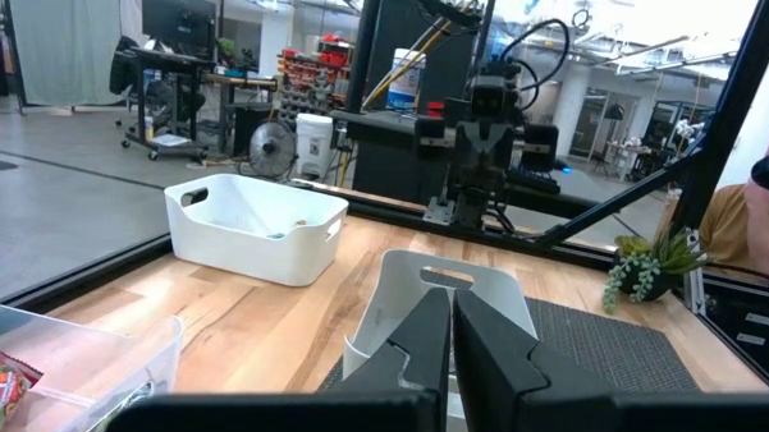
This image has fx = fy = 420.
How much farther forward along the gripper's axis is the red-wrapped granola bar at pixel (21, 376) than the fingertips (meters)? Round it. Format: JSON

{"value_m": 0.14}

